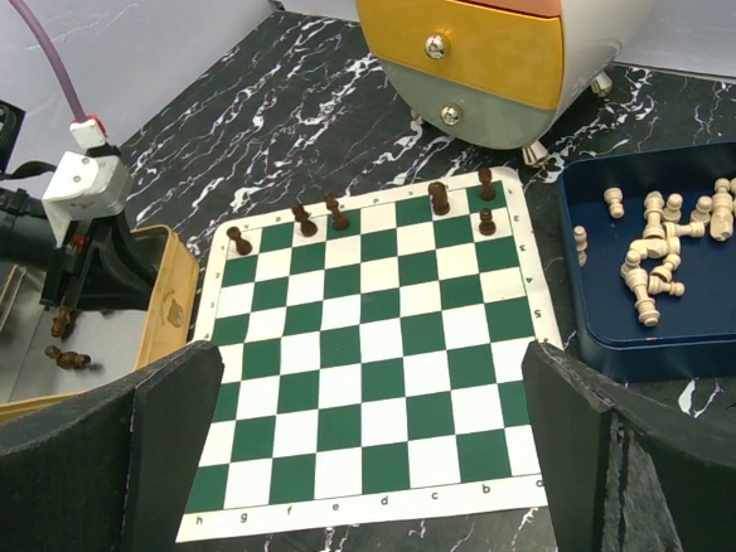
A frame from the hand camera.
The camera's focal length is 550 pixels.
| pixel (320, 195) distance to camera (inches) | 24.0 |
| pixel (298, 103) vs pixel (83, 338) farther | pixel (298, 103) |
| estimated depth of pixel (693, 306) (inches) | 16.3 |
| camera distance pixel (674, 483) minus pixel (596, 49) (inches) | -15.2 |
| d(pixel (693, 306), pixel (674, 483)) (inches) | 16.0 |
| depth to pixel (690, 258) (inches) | 17.3 |
